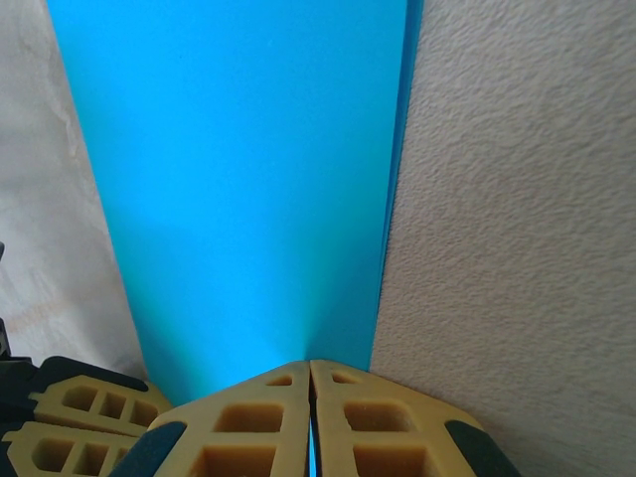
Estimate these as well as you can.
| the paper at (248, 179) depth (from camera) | 8.2 cm. |
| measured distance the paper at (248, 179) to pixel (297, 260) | 2.0 cm. |
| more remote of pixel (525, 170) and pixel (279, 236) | Pixel (279, 236). |
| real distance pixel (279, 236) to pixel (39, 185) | 14.3 cm. |
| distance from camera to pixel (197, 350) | 12.6 cm. |
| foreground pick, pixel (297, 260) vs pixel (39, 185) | Pixel (297, 260). |
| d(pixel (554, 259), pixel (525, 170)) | 1.3 cm. |
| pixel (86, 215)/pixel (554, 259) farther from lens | Pixel (86, 215). |
